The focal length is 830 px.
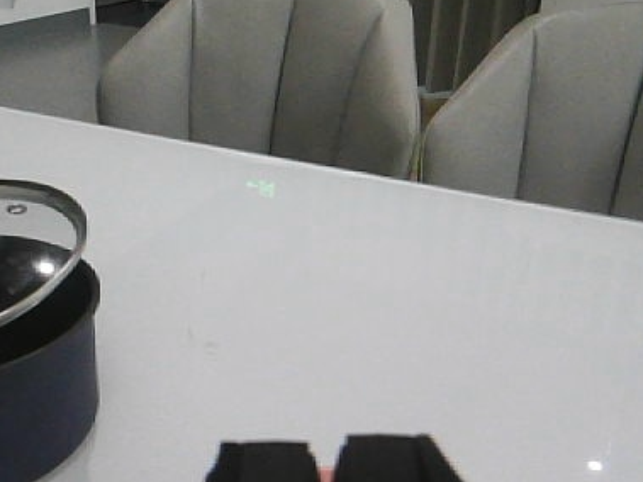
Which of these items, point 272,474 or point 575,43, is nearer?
point 272,474

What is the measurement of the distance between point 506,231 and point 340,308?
0.233 m

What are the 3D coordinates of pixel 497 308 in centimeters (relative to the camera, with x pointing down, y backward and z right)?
(5.4, -66.8, 14.1)

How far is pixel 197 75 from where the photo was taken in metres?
1.258

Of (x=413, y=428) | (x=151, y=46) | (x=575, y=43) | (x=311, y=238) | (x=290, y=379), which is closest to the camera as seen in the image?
(x=413, y=428)

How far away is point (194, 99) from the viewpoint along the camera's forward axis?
1.264 metres

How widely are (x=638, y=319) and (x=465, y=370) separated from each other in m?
0.171

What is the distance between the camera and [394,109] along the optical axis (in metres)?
1.111

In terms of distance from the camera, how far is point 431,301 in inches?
26.56

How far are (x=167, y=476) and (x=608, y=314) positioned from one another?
0.383m

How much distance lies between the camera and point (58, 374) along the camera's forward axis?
0.429 meters

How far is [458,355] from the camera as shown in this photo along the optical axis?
1.971ft

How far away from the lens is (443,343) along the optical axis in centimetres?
61.5

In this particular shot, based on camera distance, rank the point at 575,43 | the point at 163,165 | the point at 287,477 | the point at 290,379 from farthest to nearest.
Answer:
the point at 575,43
the point at 163,165
the point at 290,379
the point at 287,477

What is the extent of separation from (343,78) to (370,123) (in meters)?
0.094

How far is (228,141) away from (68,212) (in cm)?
80.8

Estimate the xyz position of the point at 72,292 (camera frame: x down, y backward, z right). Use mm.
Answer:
(31, -500, -150)

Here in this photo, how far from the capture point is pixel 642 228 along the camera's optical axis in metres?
0.833

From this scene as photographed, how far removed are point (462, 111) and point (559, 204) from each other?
185 millimetres

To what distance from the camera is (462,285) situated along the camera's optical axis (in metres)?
0.699

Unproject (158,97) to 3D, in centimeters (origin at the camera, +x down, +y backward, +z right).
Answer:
(-21.1, -123.9, -24.0)

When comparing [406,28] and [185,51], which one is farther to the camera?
[185,51]

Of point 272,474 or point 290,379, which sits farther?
point 290,379
